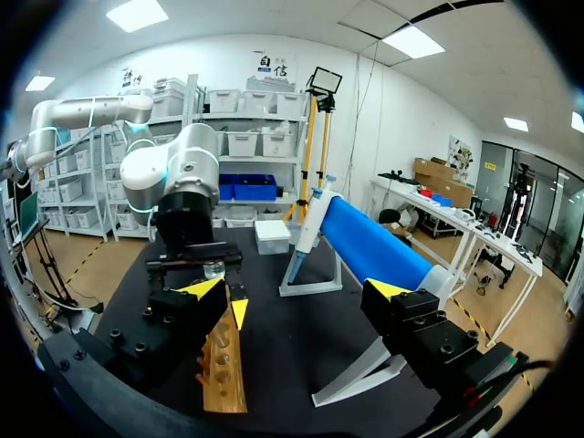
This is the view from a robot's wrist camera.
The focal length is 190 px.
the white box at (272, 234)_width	10.7 cm
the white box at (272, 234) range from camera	61.2 cm
